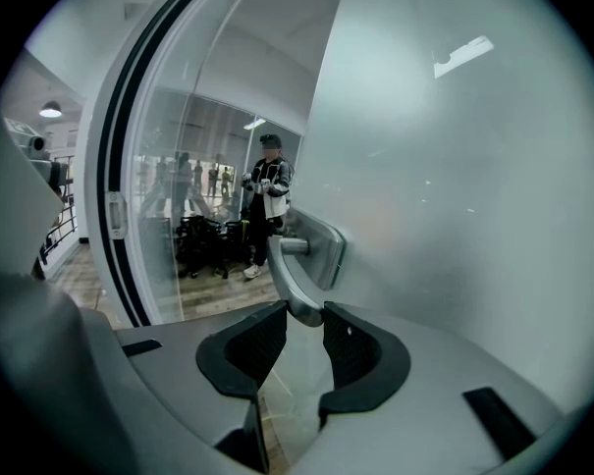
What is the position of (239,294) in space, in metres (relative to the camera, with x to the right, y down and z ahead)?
(-0.576, 0.575, 1.385)

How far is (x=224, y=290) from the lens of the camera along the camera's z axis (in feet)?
4.533

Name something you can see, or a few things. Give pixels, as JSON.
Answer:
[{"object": "person", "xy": [269, 202]}]

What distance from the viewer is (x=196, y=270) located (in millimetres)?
1517

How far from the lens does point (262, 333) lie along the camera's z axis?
0.076m

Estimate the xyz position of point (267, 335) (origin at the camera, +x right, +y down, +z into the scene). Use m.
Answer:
(-0.018, 0.059, 0.080)

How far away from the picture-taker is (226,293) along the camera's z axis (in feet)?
4.424

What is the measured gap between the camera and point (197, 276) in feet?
4.803

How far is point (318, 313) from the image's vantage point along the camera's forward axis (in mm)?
100

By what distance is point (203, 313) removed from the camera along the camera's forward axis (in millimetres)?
1072

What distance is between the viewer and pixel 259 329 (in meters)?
0.074
